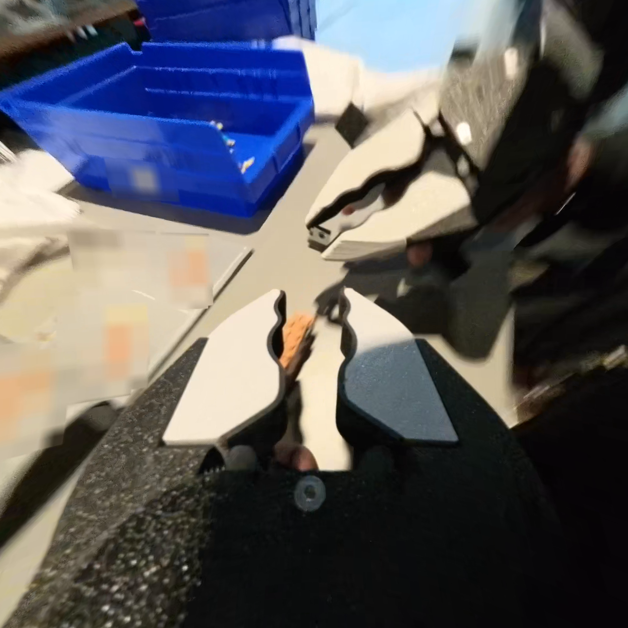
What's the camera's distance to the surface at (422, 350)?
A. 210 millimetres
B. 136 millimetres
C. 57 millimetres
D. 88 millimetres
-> D.
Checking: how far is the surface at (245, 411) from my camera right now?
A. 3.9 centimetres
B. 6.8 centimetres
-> B.
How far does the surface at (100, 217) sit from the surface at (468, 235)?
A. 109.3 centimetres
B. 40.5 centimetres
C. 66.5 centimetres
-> B.
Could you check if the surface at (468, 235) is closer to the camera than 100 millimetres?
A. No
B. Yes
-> A.
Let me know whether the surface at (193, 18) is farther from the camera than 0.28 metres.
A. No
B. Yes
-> B.
